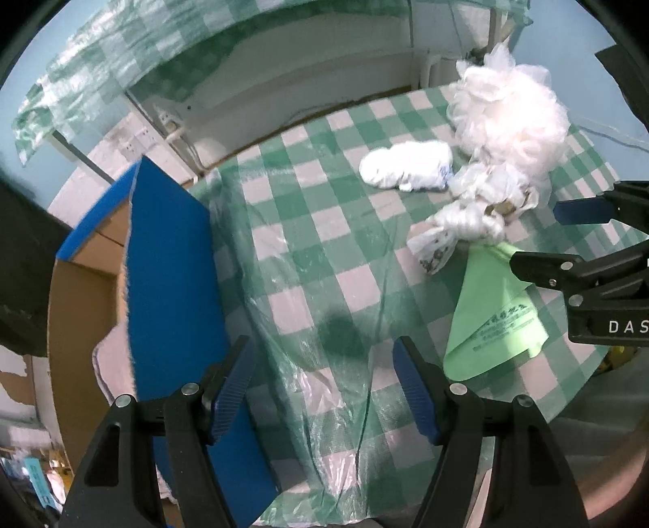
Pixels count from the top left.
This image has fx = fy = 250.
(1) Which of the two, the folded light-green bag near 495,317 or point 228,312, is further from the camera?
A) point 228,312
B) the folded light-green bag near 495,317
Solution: A) point 228,312
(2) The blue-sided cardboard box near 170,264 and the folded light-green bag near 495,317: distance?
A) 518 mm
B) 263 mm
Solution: B) 263 mm
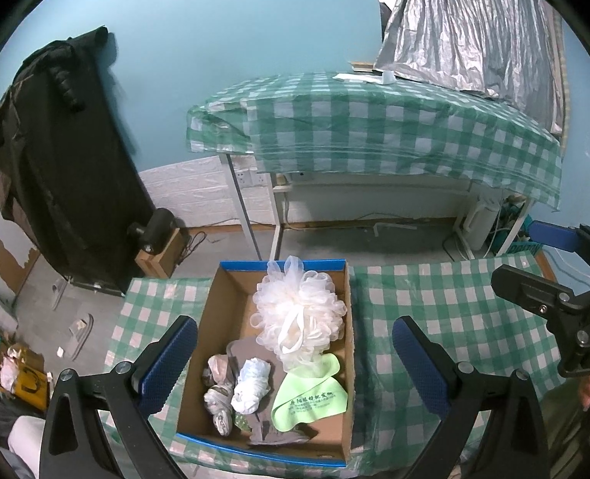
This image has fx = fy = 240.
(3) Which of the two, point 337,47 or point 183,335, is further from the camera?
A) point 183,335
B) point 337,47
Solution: B) point 337,47
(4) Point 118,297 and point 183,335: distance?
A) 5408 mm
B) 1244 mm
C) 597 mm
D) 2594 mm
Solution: B) 1244 mm
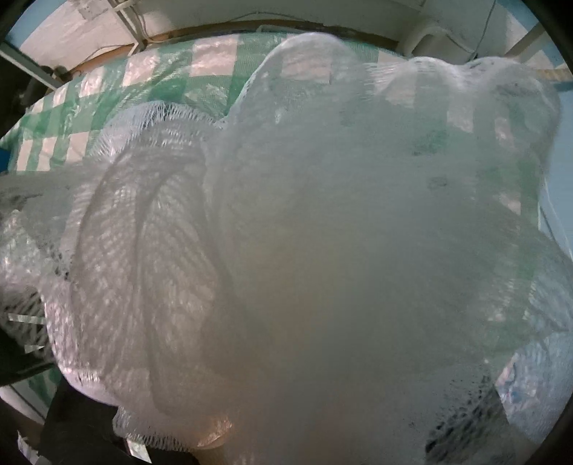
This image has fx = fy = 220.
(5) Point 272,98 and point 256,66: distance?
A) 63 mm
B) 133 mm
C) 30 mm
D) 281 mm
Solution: C) 30 mm
